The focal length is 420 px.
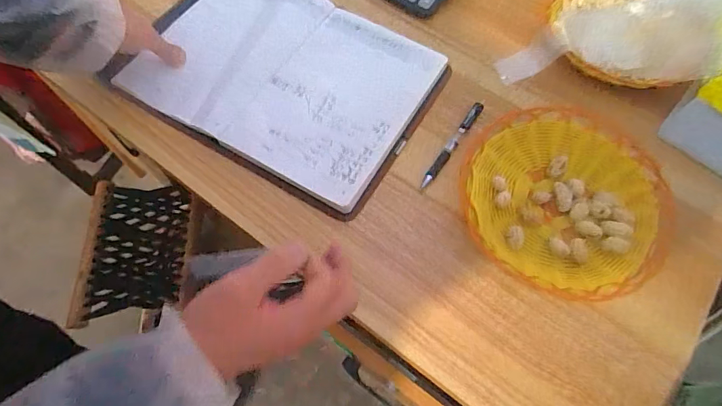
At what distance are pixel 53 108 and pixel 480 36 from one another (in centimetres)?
110.3

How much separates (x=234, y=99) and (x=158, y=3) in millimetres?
221

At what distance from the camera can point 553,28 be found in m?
0.535

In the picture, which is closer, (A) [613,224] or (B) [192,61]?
(A) [613,224]

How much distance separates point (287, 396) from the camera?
1017mm

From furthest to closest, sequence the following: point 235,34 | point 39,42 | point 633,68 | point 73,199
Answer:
point 73,199, point 235,34, point 633,68, point 39,42

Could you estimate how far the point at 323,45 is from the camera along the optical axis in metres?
0.532

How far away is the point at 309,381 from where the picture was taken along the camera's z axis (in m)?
1.029

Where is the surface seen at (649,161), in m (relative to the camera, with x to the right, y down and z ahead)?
(0.309, -0.044, 0.446)

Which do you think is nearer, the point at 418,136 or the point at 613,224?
the point at 613,224

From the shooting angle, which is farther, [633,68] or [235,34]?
[235,34]

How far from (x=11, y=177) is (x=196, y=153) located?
1.269 metres

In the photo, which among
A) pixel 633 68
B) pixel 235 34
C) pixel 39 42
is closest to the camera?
pixel 39 42

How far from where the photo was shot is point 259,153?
1.499 ft

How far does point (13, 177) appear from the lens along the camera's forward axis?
133.5 centimetres

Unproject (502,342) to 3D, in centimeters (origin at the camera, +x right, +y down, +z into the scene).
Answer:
(13.5, 13.3, 39.6)

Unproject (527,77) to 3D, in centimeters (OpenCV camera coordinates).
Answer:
(20.8, -15.7, 52.2)

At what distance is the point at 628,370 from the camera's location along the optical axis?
1.269 ft

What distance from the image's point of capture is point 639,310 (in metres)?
0.406

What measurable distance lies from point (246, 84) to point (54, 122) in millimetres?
952

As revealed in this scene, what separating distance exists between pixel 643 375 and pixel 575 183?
0.630ft

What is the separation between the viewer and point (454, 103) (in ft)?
1.697

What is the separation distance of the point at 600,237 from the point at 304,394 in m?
0.838
